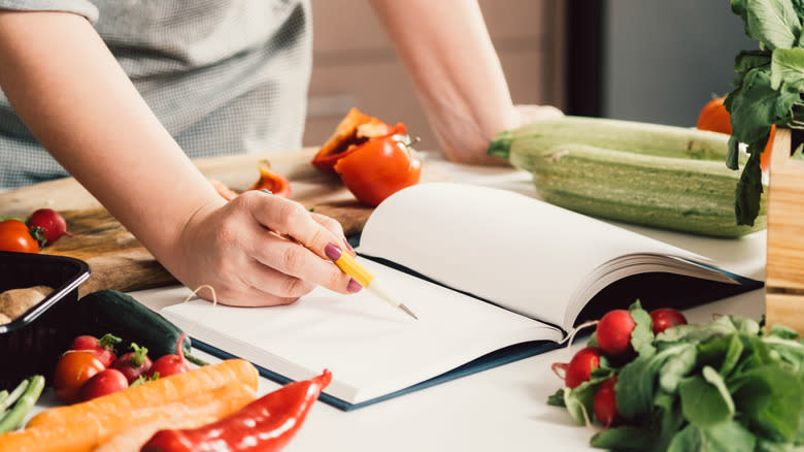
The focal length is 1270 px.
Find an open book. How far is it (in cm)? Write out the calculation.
Position in the image: (458, 294)
Opposite edges: (198, 344), (759, 282)
Size in pixels = sqrt((759 - 198)^2 + (344 - 282)^2) = 564 px
Physical size: about 37.1 cm
Depth = focal length * physical size / size in pixels = 1270 * 37.1 / 564 = 83.5 cm
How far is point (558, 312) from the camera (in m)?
0.803
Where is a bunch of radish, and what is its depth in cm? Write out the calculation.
Position in the image: (611, 356)
Opposite edges: (562, 405), (662, 308)
Size in pixels = sqrt((662 - 562)^2 + (405 - 308)^2) = 139 px
Physical size: about 7.6 cm
Depth = focal length * physical size / size in pixels = 1270 * 7.6 / 139 = 69.4 cm
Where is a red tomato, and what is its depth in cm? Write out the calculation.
Position in the image: (379, 169)
Opposite edges: (341, 180), (419, 159)
Size in pixels = sqrt((419 - 341)^2 + (180 - 159)^2) = 81 px
Physical size: about 7.2 cm
Depth = focal length * physical size / size in pixels = 1270 * 7.2 / 81 = 112.9 cm
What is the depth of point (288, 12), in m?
1.390
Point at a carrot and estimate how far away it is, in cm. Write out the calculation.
Position in the image: (153, 392)
Opposite edges: (27, 425), (254, 367)
Size in pixels = sqrt((254 - 27)^2 + (425 - 367)^2) = 234 px
Physical size: about 12.6 cm
Depth = focal length * physical size / size in pixels = 1270 * 12.6 / 234 = 68.4 cm
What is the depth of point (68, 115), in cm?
89.8
